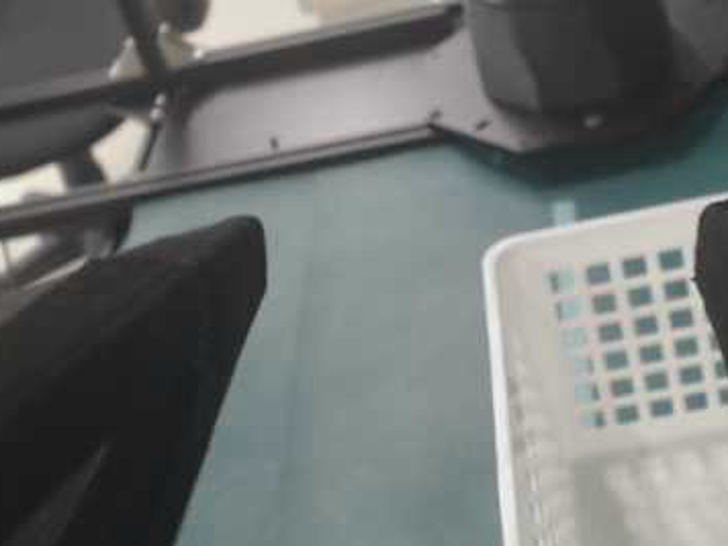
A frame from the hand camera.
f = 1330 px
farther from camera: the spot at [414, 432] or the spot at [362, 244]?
The spot at [362, 244] is more distant.
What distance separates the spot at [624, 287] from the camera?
That's 0.54 meters.
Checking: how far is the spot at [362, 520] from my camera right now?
That's 0.60 meters.
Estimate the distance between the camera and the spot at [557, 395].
Roughly 0.57 meters from the viewpoint.
